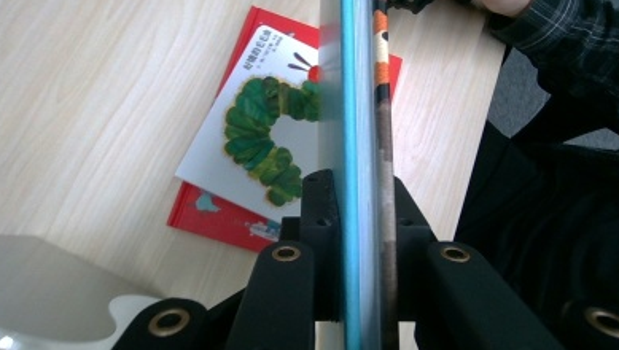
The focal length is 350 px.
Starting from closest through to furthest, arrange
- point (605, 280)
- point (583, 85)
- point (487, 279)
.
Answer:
1. point (487, 279)
2. point (605, 280)
3. point (583, 85)

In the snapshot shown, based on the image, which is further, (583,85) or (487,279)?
(583,85)

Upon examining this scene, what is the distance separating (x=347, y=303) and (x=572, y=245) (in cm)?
43.6

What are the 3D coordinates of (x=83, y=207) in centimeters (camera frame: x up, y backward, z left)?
(-3.0, -32.1, 20.8)

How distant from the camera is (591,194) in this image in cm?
42.3

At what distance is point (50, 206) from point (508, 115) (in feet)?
4.332

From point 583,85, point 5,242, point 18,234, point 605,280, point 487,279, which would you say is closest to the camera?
point 487,279

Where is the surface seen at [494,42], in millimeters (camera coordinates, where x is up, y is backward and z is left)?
(164, -417, -228)

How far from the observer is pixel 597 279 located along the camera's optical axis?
0.357 meters

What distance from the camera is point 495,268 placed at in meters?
0.425

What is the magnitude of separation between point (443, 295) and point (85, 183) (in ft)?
1.154

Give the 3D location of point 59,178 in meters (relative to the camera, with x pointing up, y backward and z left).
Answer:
(-0.004, -0.323, 0.231)

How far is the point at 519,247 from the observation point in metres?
0.422

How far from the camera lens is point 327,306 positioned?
0.080 meters

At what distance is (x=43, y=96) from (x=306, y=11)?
0.922 ft

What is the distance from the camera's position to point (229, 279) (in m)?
0.325

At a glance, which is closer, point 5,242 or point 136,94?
point 5,242

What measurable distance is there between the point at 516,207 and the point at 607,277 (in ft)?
0.454

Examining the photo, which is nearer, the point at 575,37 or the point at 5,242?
the point at 5,242

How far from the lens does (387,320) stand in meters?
0.067

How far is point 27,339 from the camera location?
155mm

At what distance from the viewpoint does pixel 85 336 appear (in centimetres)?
17.9
